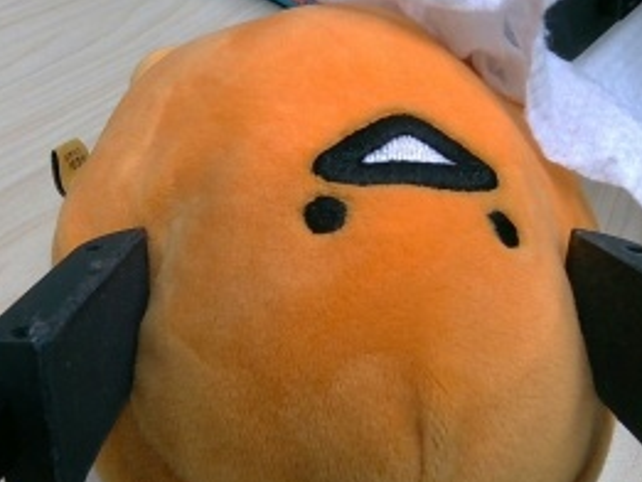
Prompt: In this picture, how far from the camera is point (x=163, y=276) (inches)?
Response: The camera is 3.3 in from point (x=163, y=276).

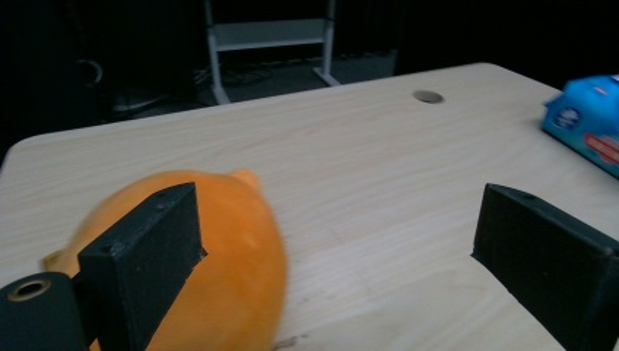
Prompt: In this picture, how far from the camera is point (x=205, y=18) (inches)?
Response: The camera is 68.9 in from point (x=205, y=18).

